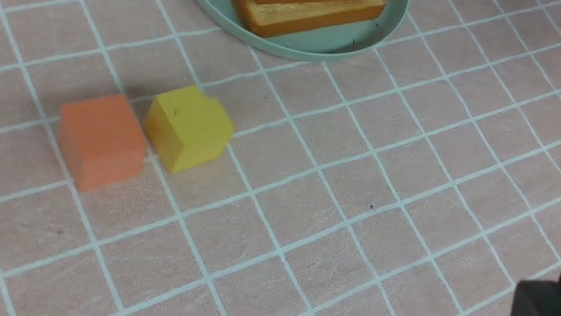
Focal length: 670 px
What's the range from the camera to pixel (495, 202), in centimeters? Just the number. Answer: 46.7
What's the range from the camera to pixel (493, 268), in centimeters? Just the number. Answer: 44.0
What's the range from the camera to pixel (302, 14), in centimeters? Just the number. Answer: 46.6
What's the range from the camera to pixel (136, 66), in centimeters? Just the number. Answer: 42.3
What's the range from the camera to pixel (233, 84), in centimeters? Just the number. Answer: 44.1
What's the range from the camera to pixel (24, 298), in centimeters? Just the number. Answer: 33.6
